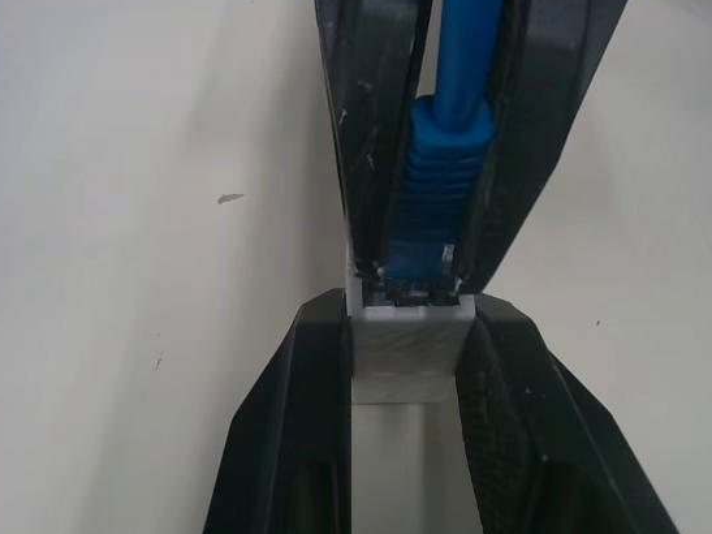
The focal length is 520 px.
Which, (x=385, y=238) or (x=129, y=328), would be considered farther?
(x=129, y=328)

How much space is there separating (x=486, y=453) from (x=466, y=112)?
4.7cm

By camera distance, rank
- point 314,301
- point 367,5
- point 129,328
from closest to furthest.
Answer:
1. point 367,5
2. point 314,301
3. point 129,328

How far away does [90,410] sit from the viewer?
0.110 metres

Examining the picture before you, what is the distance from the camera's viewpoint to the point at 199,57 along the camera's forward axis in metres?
0.167

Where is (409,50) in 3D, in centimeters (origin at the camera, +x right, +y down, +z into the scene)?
(0.6, -2.4, 5.7)

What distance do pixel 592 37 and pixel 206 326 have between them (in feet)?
0.314

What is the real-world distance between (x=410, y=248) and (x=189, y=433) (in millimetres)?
66

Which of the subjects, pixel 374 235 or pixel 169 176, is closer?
pixel 374 235

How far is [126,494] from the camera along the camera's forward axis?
0.102 meters

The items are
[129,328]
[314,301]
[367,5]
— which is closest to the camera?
[367,5]

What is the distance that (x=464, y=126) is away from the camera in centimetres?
6.1

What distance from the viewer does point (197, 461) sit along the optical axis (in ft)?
0.341

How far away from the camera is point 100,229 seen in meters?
0.134

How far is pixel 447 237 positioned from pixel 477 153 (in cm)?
1.4

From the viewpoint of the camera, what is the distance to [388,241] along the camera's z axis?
2.85 inches

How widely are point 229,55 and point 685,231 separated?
144 mm

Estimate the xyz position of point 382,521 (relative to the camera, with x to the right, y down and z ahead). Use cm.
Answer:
(0.5, 4.7, 9.5)

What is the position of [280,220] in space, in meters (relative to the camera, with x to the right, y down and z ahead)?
(-0.020, -0.012, 0.133)

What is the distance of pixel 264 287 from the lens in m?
0.123

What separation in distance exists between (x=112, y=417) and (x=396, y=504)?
6.2 centimetres

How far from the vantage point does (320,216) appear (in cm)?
13.4
